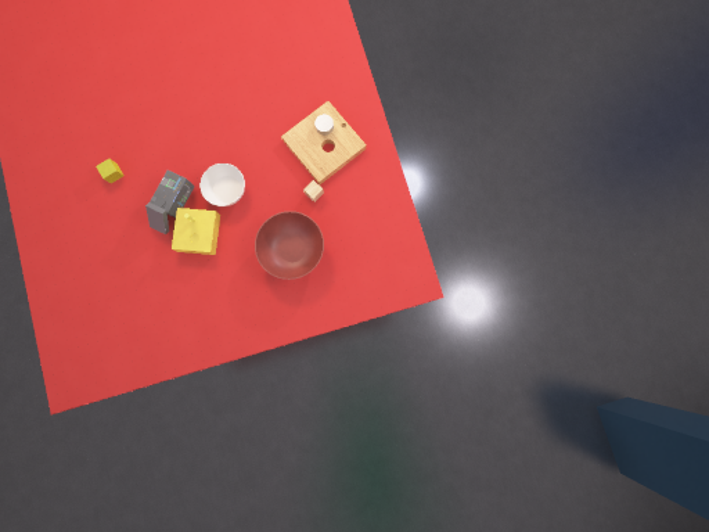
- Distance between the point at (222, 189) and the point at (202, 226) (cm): 12.0cm
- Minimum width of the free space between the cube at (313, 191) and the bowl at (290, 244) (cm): 5.4cm
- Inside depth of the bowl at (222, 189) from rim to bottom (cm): 4.3cm
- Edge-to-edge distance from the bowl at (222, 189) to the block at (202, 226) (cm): 1.4cm
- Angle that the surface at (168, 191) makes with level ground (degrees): 1 deg
